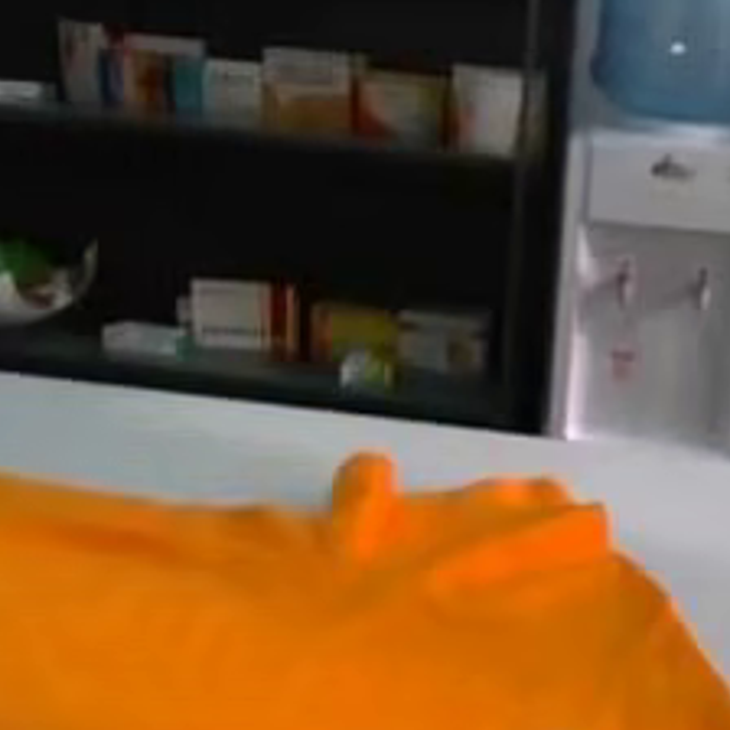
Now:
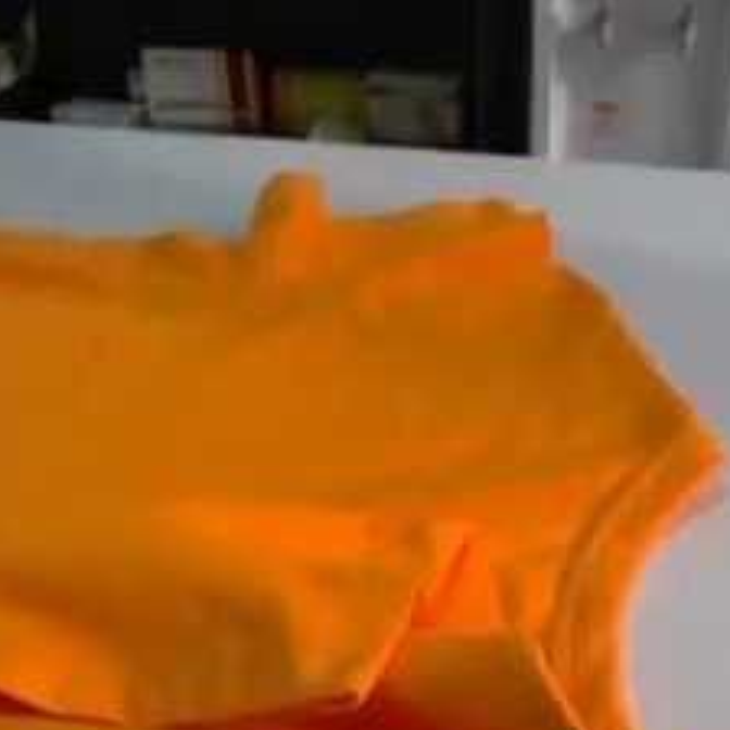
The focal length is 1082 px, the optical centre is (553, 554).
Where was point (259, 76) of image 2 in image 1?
[298, 309]
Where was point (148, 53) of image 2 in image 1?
[197, 283]
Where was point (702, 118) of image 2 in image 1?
[714, 371]
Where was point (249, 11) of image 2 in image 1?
[295, 251]
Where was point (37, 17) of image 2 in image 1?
[98, 248]
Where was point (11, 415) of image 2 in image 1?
[58, 709]
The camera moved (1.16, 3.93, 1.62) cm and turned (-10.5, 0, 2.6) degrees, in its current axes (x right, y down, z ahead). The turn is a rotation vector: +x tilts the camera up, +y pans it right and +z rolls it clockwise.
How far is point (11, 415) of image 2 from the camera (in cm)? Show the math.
Same point in image 1: (58, 709)
Lens distortion: small
Without the rotation = (58, 709) rotated by (10.5, 0, -2.6) degrees = (66, 532)
Parallax in y = 532 − 415 = 117 px
Pixels from centre = 532 − 554 = -22 px
Depth = (focal length × move down − pixels from centre × move ahead) / parallax = (1082 × 3.93 − (-22) × 1.62) / 117 = (4252.26 − (-35.64)) / 117 = 4287.9 / 117 = 36.6 cm
